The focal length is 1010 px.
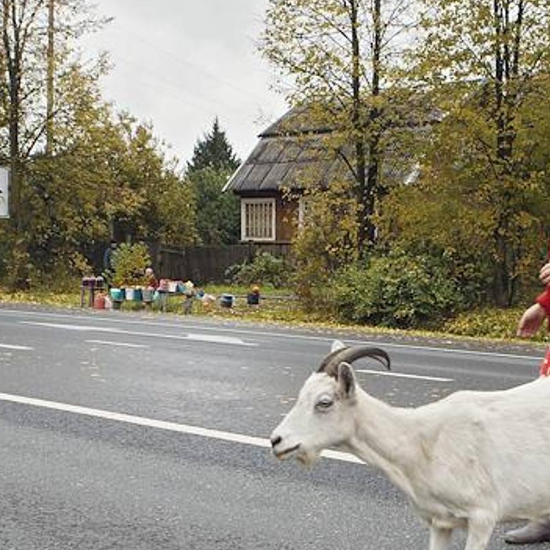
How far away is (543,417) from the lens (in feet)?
13.2

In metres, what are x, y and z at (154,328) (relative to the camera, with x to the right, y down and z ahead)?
(-2.17, 0.96, 18.46)

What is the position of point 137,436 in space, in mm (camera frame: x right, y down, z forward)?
(-1044, 1224, 7837)

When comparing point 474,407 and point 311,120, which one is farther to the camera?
point 311,120

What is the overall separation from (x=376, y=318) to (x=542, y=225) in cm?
416

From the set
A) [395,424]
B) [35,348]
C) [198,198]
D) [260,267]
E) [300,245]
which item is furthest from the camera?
[198,198]

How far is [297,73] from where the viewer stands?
2468 centimetres

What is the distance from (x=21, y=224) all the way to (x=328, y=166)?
14.6 metres

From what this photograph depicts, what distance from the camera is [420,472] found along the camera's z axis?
3905 millimetres

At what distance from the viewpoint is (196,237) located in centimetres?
5149

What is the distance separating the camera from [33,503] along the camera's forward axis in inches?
231

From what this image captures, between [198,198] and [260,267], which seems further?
[198,198]

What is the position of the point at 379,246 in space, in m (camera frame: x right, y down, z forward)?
(2.49, -0.67, 24.02)

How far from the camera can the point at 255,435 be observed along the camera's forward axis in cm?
779

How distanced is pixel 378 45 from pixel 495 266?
6404 mm

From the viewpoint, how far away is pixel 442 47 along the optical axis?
74.2 ft

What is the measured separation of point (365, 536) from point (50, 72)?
106 feet

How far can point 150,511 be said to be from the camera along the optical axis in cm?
571

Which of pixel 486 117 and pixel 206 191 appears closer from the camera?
pixel 486 117

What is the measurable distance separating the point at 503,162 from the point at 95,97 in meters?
18.7

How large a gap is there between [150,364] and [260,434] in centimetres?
475

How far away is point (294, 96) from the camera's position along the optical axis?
2480 centimetres

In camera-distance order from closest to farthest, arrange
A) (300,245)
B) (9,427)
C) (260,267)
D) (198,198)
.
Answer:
(9,427)
(300,245)
(260,267)
(198,198)
